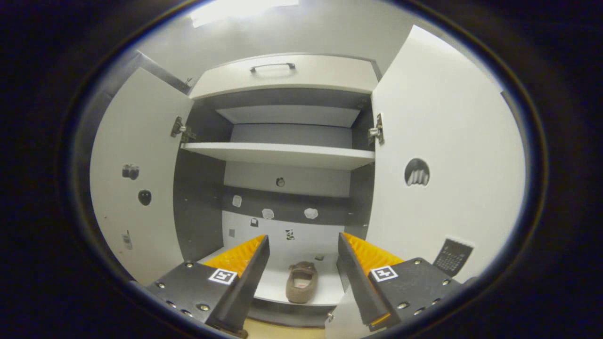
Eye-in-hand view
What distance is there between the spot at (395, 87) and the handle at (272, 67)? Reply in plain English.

That's roughly 29.6 cm.

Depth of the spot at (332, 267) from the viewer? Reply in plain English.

About 48.8 cm.

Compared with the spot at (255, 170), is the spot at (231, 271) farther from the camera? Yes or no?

no

